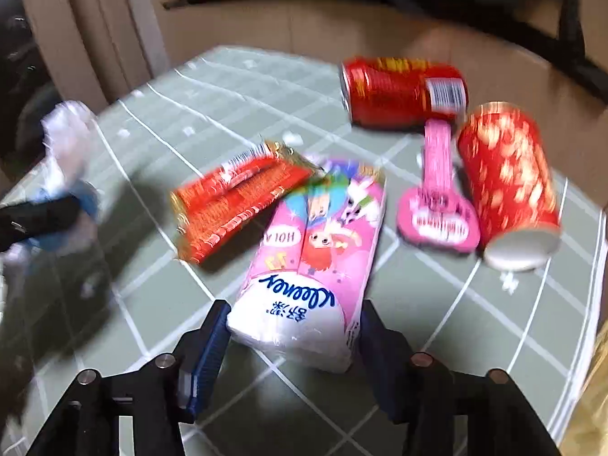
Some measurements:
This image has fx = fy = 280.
Should the red printed wrapper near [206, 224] go left or right if it is to be horizontally centred in this photo?
right

If the red can near [387, 93] had to go to where the red printed wrapper near [206, 224] is, what would the move be in the camera's left/right, up/down and forward/back directions? I need it in centimeters.
11.4 centimetres to the left, 10.0 centimetres down, 4.4 centimetres back

